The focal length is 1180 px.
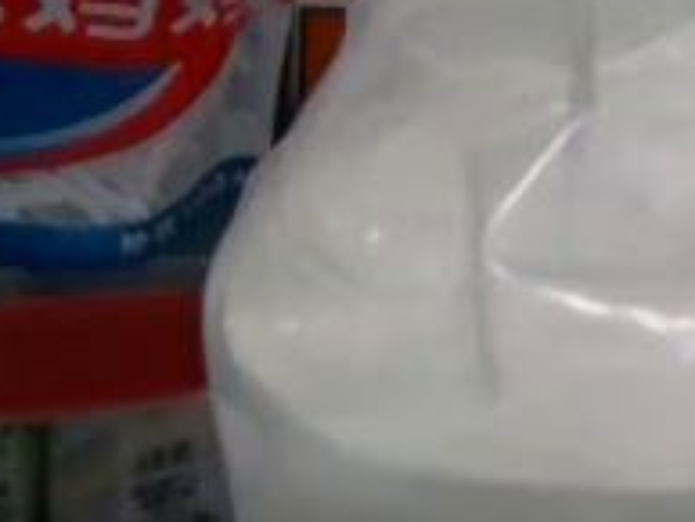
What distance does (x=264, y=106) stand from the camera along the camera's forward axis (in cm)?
39.4

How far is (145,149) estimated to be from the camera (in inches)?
14.93

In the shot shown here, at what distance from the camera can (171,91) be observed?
36.7cm

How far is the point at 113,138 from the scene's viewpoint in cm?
37.3

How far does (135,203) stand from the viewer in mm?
393

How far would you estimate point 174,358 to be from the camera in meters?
0.411

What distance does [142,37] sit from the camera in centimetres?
35.2

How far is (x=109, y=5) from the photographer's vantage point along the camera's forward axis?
34.6 centimetres
